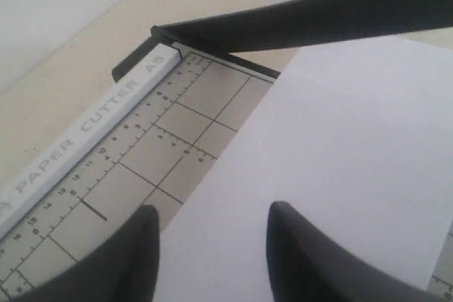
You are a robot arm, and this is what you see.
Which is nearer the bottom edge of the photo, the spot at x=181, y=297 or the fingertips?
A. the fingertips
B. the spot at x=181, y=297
B.
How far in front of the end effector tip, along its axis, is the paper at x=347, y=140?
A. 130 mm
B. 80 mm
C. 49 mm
B.
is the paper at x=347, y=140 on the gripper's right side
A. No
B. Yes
B.
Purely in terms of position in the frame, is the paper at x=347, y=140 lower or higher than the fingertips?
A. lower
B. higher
B.
